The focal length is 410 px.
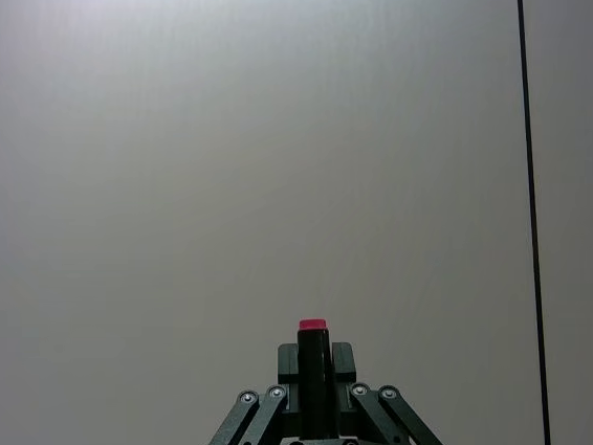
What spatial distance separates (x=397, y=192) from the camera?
15.34 inches

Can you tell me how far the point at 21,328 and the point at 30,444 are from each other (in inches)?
5.17

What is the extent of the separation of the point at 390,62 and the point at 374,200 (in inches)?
5.70

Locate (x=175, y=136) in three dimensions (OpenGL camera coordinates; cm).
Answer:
(-14.1, 10.1, -48.8)

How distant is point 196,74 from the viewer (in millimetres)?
496

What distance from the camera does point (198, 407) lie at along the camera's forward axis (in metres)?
0.402

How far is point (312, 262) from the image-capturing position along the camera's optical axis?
40.1cm

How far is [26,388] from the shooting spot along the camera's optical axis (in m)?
0.470

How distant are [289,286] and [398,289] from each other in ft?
0.342

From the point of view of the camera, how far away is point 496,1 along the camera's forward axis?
39.4 cm

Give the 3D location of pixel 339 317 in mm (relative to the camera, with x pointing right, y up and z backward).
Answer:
(40, -88, -378)

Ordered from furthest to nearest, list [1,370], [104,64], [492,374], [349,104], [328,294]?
[104,64]
[1,370]
[349,104]
[328,294]
[492,374]

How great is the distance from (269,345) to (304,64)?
11.70 inches

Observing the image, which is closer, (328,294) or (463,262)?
(463,262)

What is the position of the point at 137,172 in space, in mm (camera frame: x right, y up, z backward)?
(-188, 60, -493)

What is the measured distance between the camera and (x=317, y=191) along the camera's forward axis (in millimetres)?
417

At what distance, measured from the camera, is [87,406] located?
442 mm

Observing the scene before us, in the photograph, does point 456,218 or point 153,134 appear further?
point 153,134

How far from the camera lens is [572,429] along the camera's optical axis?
29.9 centimetres

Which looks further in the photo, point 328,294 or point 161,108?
point 161,108

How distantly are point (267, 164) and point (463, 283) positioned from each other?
0.746 ft

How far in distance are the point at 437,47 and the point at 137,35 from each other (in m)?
0.373

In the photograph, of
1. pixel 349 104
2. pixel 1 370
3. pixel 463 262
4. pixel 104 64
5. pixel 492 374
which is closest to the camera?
pixel 492 374
